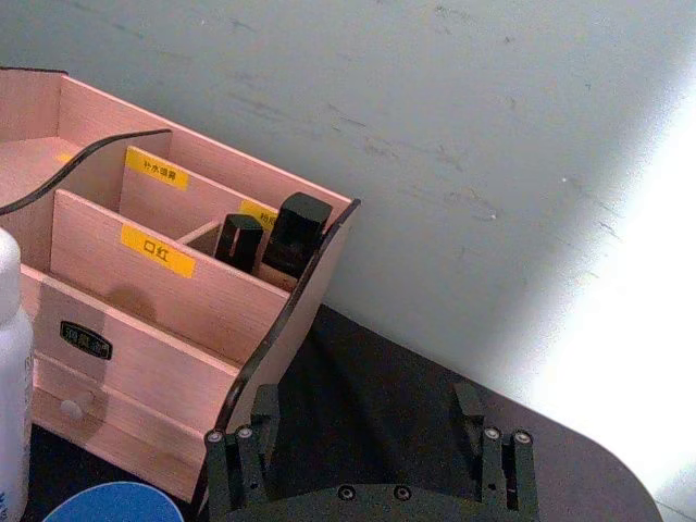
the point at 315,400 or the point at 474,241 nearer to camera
The point at 315,400.

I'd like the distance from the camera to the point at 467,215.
15.3 in.

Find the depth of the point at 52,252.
10.8 in.

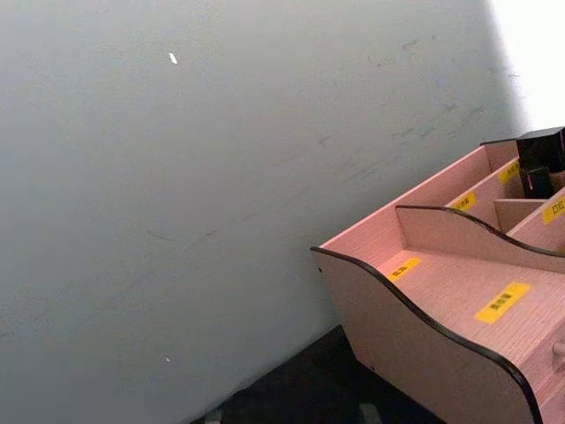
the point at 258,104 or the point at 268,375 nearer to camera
The point at 258,104.

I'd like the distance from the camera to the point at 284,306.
16.8 in.

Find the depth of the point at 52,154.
12.2 in.

